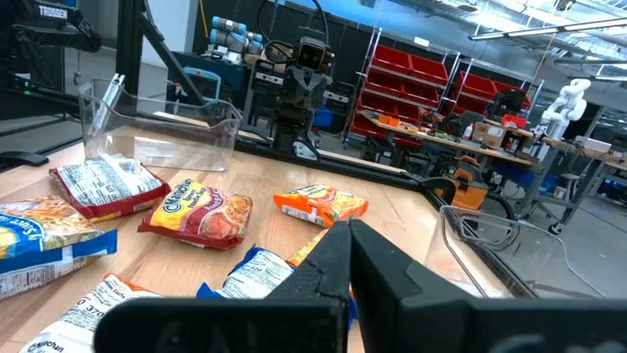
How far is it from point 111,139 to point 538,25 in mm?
5682

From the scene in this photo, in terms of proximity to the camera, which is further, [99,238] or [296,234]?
[296,234]

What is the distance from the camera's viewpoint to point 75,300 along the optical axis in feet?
0.86

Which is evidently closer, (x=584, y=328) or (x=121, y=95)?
(x=584, y=328)

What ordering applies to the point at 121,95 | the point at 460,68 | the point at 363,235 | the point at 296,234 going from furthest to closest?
the point at 460,68, the point at 121,95, the point at 296,234, the point at 363,235

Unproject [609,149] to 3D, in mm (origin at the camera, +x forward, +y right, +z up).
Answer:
(3089, 2899, 280)

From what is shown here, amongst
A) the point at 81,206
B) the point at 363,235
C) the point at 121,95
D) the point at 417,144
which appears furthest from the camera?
the point at 417,144

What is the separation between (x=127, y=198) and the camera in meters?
0.38

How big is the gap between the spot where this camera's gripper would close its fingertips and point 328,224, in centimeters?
37.5

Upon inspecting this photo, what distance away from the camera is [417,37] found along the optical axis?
444.4 cm

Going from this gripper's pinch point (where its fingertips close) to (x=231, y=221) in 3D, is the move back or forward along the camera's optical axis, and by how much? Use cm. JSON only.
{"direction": "forward", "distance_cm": 27.2}

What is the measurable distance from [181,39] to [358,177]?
12.378ft

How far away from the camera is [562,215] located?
3472 mm

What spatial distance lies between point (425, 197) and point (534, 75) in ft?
16.73

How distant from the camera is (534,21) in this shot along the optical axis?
14.593 ft

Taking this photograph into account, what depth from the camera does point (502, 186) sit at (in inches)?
139.30

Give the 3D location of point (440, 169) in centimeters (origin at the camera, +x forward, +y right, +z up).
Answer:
(301.6, 119.2, 8.4)

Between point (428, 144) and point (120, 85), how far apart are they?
115.54 inches

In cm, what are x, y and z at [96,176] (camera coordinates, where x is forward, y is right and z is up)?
(38.8, -27.0, 0.2)

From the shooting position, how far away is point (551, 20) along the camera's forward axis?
171.10 inches

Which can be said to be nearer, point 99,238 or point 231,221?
point 99,238

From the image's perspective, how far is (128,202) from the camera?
1.249 ft

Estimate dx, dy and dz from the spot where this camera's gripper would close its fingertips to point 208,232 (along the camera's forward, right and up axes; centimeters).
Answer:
(25.0, -13.2, -4.4)

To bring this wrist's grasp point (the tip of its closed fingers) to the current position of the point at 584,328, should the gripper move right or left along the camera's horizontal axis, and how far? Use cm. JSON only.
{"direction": "right", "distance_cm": 1.9}

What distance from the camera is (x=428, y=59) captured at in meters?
4.14

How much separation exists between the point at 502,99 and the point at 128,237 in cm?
467.7

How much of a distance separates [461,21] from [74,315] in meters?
5.27
